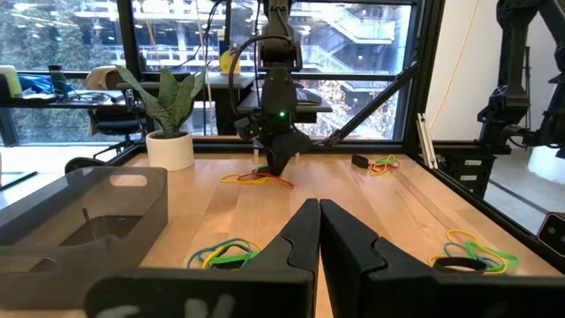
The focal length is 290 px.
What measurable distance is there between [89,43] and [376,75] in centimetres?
306.6

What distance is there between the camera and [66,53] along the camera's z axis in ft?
9.365

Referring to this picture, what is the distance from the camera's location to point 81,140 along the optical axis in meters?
3.440

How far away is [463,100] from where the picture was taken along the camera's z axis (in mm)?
2892

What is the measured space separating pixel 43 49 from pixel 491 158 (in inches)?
148.14

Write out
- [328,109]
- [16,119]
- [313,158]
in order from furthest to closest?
[16,119] → [328,109] → [313,158]

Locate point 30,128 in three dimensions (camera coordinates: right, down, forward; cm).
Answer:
(-299.2, -39.3, 332.3)

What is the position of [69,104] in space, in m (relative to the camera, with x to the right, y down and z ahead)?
(-1.432, -0.380, 1.877)

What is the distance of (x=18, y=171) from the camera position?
2.820 m

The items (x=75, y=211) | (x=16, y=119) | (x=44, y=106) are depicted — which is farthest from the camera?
(x=16, y=119)

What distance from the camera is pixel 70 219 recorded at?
0.405m

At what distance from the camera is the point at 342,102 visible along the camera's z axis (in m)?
3.316

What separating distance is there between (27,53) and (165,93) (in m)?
3.326

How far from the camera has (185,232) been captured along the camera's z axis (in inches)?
16.43

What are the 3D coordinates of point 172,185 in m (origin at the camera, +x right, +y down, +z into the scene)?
(-0.225, 0.046, 0.571)

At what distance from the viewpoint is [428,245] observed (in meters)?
0.400

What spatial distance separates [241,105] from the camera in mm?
1068

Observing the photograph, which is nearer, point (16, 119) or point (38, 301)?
point (38, 301)

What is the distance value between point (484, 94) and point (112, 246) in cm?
350.4

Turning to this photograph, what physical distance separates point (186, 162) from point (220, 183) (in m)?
0.128

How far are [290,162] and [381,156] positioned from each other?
25.0 centimetres

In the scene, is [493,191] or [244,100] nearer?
[244,100]
